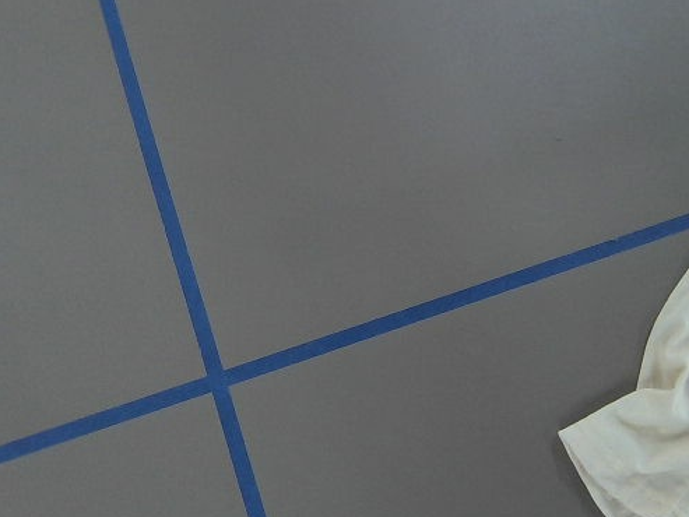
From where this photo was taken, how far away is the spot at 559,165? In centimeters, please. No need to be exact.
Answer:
42 centimeters
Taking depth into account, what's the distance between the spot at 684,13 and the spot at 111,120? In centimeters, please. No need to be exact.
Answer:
40 centimeters
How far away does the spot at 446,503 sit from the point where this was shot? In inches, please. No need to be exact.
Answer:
15 inches
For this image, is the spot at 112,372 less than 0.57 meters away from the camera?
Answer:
yes
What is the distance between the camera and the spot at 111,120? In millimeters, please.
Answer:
428 millimeters
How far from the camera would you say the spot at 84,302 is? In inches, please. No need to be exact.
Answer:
16 inches
